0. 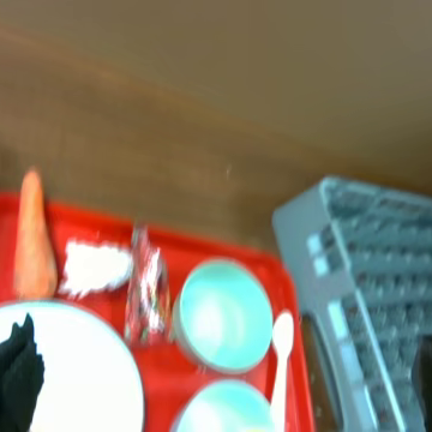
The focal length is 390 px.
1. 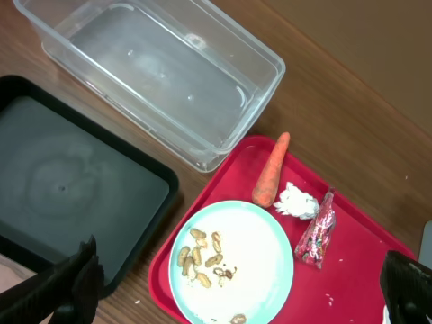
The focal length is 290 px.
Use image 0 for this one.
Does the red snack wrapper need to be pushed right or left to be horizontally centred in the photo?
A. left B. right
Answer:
B.
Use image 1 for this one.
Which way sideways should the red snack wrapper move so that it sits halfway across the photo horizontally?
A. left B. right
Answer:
A.
